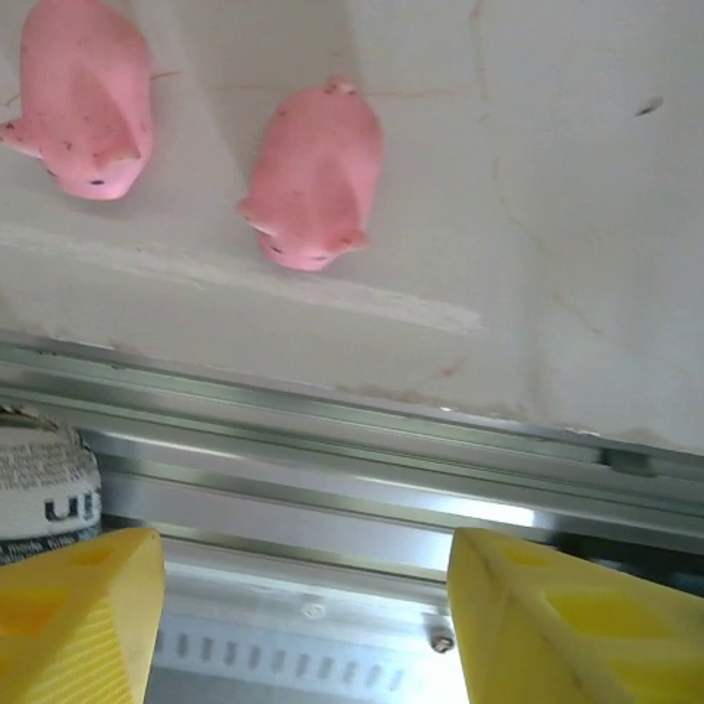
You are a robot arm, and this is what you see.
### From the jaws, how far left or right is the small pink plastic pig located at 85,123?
left: 2 in

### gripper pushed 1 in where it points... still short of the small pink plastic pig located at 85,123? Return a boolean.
true

